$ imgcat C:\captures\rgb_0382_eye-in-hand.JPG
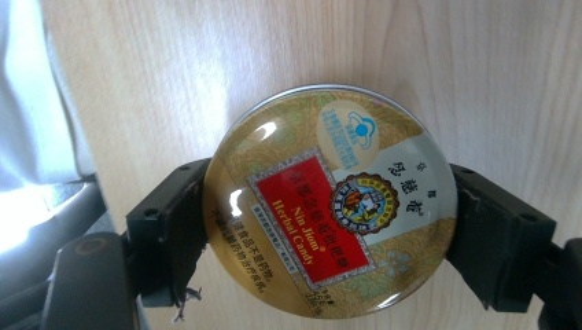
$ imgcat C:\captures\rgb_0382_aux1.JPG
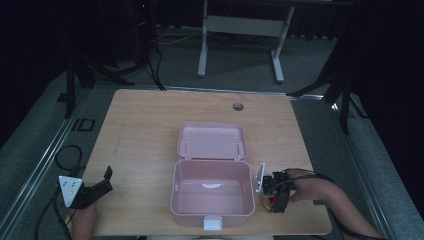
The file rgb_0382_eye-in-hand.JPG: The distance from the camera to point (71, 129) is 0.187 metres.
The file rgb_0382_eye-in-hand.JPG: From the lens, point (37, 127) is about 0.191 metres away.
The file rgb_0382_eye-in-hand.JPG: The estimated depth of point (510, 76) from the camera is 0.101 metres.
